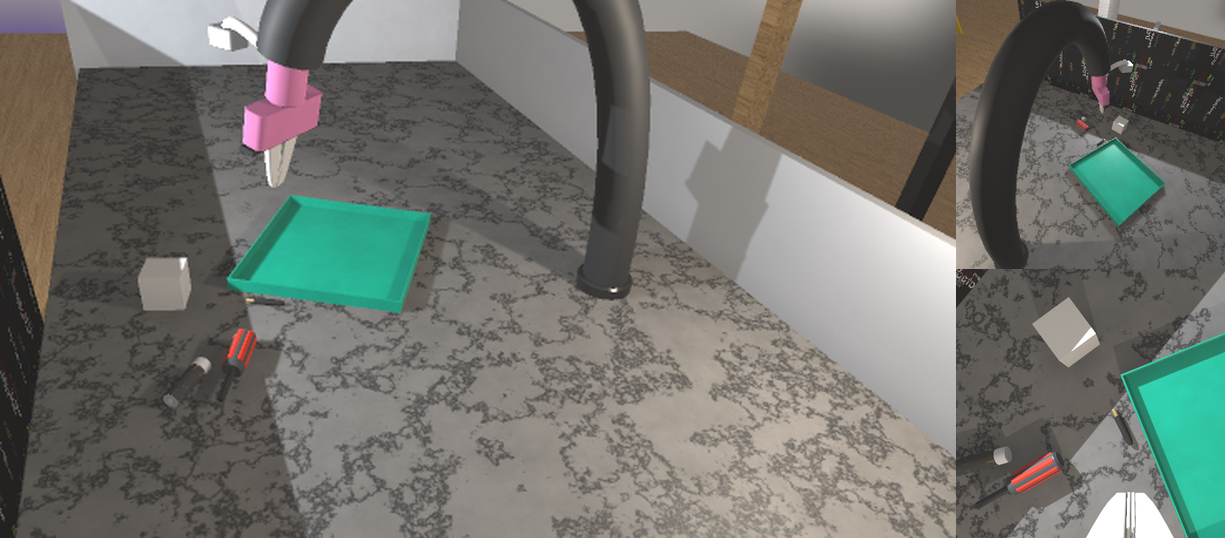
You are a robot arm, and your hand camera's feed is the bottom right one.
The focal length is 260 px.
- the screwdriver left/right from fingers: 5 inches left.
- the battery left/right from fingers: 7 inches left.
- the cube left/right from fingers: 3 inches left.
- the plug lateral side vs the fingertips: Left.
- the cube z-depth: 12 inches.
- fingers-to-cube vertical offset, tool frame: 4 inches up.
